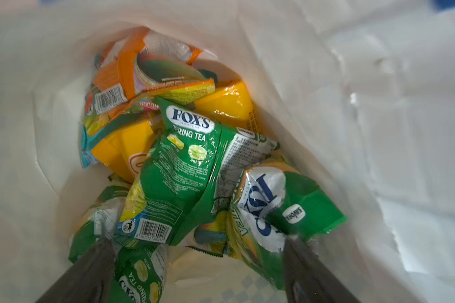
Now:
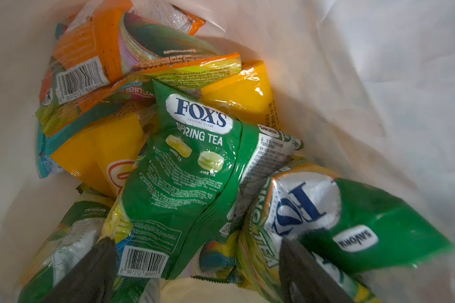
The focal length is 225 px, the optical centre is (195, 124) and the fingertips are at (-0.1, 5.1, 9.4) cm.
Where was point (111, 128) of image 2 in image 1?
[130, 131]
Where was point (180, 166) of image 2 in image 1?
[178, 155]
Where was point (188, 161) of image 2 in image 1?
[183, 151]
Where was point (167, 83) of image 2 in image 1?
[167, 99]
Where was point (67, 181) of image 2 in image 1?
[101, 171]
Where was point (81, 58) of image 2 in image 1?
[110, 84]
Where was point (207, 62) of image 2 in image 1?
[190, 86]
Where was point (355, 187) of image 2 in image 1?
[294, 177]
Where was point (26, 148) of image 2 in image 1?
[74, 146]
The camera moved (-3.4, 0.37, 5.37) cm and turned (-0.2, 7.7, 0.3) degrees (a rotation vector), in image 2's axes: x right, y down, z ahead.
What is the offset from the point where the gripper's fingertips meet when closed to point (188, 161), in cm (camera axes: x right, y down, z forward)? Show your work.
Match in image 1: (183, 151)
Lens distortion: small
Corrected for the turn = (183, 151) rotated by (0.2, -7.7, -0.3) degrees = (152, 151)
Disparity in x = 152 − 188 = -36 px
Pixels from centre = 152 − 195 = -43 px
Depth = (focal length × move right − pixels from centre × move ahead) ÷ disparity = (225 × (-3.4) − (-43) × 5.37) ÷ (-36) = (-765 − (-230.91)) ÷ (-36) = -534.09 ÷ (-36) = 14.8 cm
Right of the camera = (x − centre x) × depth ÷ focal length = (188 − 195) × 14.8 ÷ 225 = -0.5 cm
Down from the camera = (y − centre y) × depth ÷ focal length = (161 − 124) × 14.8 ÷ 225 = 2.4 cm
From the fingertips = (right, down, depth) − fingertips = (-0.5, 2.4, 14.8) − (-0.1, 5.1, 9.4) = (-0.4, -2.7, 5.4) cm
Between the fingers? no
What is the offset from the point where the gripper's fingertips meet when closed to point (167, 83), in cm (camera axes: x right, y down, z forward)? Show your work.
Match in image 1: (167, 99)
Lens distortion: small
Corrected for the turn = (167, 99) rotated by (0.2, -7.7, -0.3) degrees = (135, 98)
Disparity in x = 135 − 167 = -32 px
Pixels from centre = 135 − 195 = -60 px
Depth = (focal length × move right − pixels from centre × move ahead) ÷ disparity = (225 × (-3.4) − (-60) × 5.37) ÷ (-32) = (-765 − (-322.2)) ÷ (-32) = -442.8 ÷ (-32) = 13.8 cm
Right of the camera ≈ -1.7 cm
Down from the camera ≈ -2.3 cm
From the fingertips = (right, down, depth) − fingertips = (-1.7, -2.3, 13.8) − (-0.1, 5.1, 9.4) = (-1.6, -7.4, 4.4) cm
Between the fingers? no
